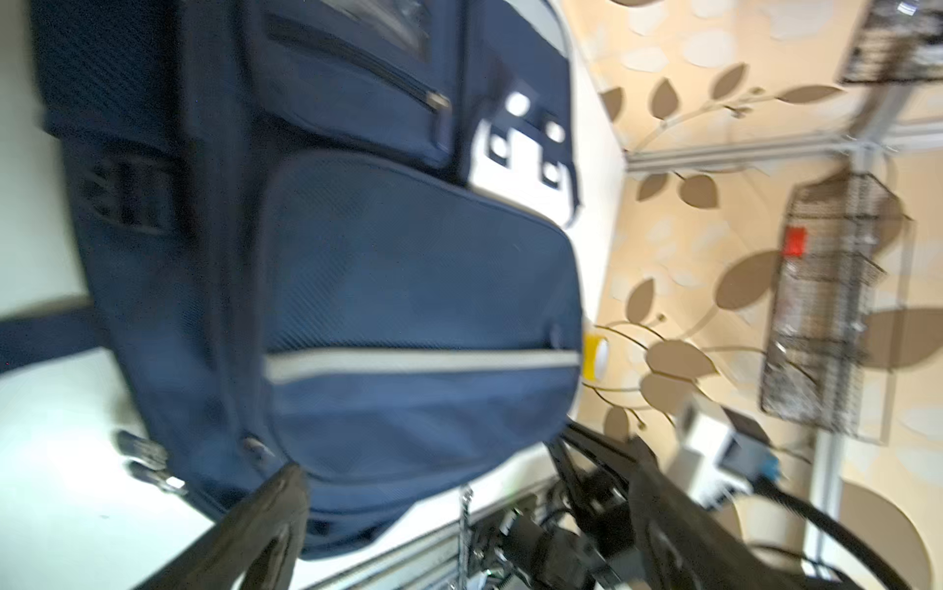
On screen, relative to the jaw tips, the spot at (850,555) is lower.
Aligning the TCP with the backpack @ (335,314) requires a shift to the left.
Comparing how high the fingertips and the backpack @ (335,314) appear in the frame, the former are lower.
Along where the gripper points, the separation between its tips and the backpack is 7.8 centimetres.
